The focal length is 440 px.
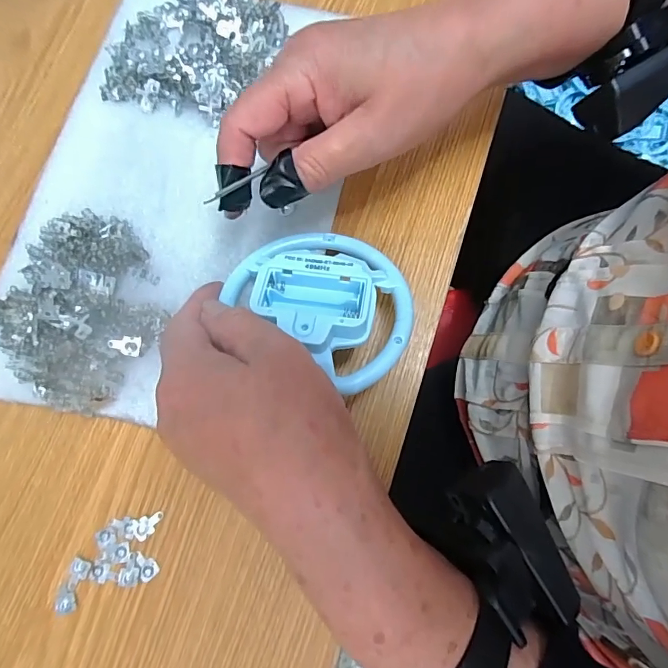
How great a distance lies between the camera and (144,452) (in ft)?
0.811

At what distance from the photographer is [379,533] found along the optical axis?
159 millimetres

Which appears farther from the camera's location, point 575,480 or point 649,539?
point 575,480

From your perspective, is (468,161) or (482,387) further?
(482,387)

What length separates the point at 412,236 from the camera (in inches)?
11.07

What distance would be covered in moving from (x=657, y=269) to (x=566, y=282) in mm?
53

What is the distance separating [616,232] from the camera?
0.933 feet

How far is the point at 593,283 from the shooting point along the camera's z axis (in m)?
0.268

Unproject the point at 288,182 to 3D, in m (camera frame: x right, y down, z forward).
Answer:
(-0.022, -0.075, 0.218)

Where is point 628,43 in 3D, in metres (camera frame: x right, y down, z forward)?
(0.154, -0.152, 0.231)

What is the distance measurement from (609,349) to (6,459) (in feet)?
1.116

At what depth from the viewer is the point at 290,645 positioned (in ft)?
0.742

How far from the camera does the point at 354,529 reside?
15.6 centimetres

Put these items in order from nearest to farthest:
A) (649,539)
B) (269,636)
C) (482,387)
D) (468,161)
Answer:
(649,539)
(269,636)
(468,161)
(482,387)

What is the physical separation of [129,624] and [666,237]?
1.152 feet

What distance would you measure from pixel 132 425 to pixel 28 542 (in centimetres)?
7.9

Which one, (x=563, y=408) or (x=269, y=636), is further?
(x=563, y=408)

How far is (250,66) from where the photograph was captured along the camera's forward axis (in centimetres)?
29.6

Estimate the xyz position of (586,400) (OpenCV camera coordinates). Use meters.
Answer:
(0.141, 0.037, 0.246)

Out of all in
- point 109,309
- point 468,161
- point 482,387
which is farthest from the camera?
point 482,387

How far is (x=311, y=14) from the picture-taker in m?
0.318

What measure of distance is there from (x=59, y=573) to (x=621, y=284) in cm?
34.5

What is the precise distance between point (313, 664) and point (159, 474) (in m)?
0.126
